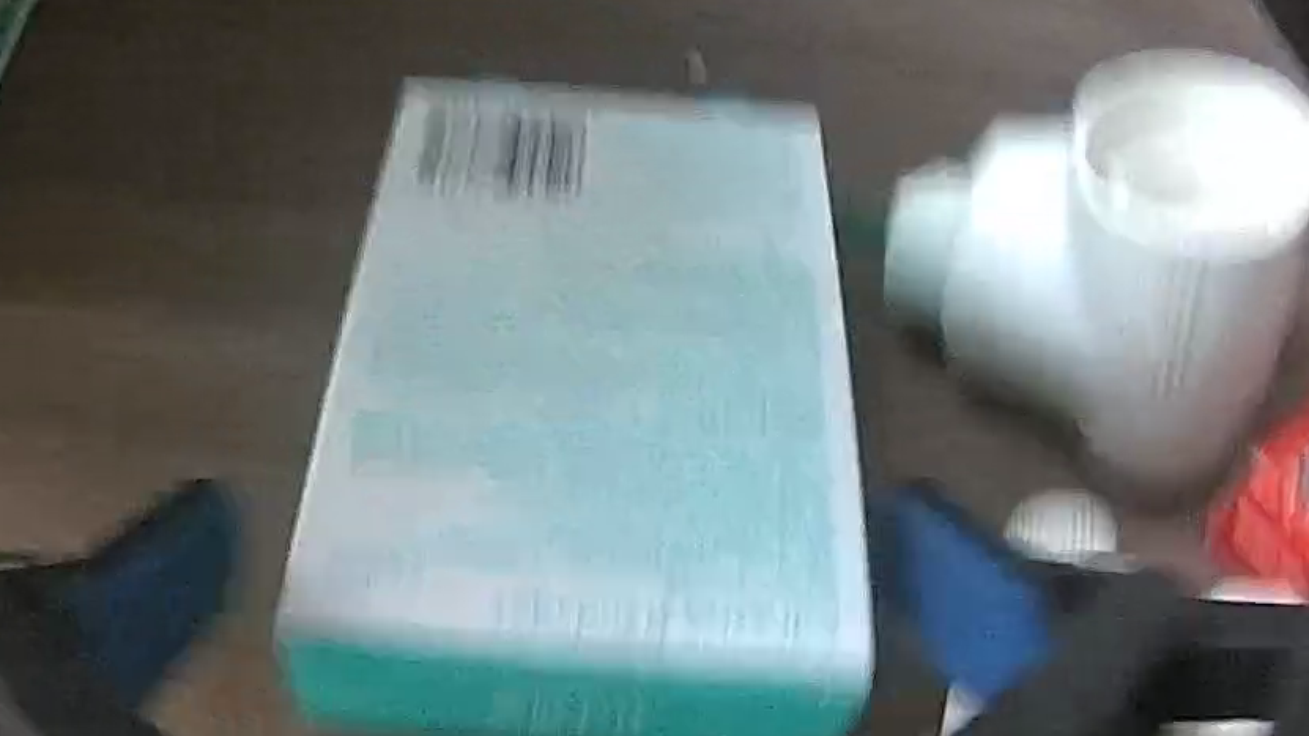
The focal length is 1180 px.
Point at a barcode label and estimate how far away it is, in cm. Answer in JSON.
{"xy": [476, 150], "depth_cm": 17.9}
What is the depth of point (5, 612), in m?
0.086
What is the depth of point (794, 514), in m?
0.140
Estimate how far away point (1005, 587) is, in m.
0.100
